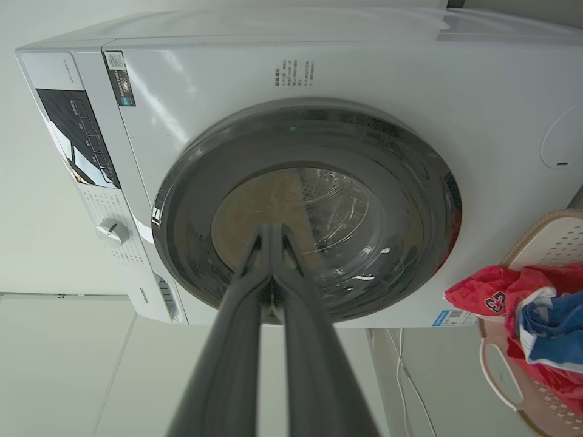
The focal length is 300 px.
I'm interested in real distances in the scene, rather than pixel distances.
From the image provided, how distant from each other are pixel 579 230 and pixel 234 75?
51.7 cm

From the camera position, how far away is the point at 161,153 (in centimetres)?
41.6

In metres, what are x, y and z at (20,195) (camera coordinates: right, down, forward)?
(-1.129, -0.098, 1.149)

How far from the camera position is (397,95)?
38.3 cm

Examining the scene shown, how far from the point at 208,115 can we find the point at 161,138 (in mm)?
76

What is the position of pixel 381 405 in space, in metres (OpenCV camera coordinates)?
(0.366, 0.772, 1.264)

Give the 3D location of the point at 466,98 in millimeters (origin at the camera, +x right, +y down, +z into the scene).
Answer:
(219, -152, 391)

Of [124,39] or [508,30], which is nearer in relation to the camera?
[124,39]

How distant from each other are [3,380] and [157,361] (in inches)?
26.97

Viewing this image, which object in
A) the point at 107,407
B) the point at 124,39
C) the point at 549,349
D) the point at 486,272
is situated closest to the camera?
the point at 124,39

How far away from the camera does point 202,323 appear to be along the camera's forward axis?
694 millimetres

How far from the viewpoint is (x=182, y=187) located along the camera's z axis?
40.1cm

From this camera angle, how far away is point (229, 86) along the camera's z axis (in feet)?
1.185

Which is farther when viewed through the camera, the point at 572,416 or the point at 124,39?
the point at 572,416

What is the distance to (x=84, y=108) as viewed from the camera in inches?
14.60

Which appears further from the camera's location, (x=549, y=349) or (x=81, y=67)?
(x=549, y=349)

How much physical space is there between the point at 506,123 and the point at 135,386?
59.81 inches

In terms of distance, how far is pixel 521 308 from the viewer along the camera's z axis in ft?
1.530

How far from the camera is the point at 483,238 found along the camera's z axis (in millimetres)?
556

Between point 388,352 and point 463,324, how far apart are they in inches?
29.50

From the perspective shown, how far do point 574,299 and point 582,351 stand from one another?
71 mm

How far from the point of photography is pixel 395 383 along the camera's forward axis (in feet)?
4.408

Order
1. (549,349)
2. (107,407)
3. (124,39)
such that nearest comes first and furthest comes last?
1. (124,39)
2. (549,349)
3. (107,407)
